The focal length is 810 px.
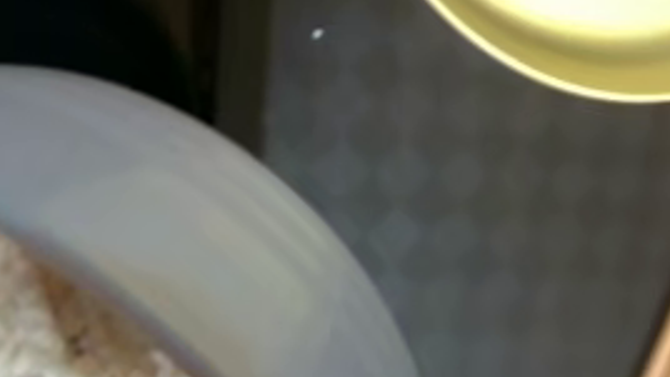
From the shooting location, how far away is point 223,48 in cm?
19.9

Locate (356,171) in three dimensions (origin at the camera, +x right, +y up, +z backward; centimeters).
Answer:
(0.6, 0.4, -21.5)

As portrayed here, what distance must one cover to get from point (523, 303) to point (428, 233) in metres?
0.04

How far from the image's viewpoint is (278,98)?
20.6 cm

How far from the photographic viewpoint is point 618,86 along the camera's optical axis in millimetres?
215

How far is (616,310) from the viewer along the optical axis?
250mm

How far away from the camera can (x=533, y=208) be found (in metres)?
0.23

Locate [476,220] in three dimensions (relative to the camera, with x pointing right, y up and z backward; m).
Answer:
(0.040, -0.009, -0.229)

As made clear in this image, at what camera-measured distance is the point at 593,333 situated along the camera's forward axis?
0.817 feet

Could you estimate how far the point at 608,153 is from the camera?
236 mm

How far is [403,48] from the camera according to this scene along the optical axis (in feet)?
0.69

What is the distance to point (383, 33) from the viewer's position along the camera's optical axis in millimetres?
209

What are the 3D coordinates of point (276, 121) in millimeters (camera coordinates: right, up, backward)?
(-14, 16, -207)
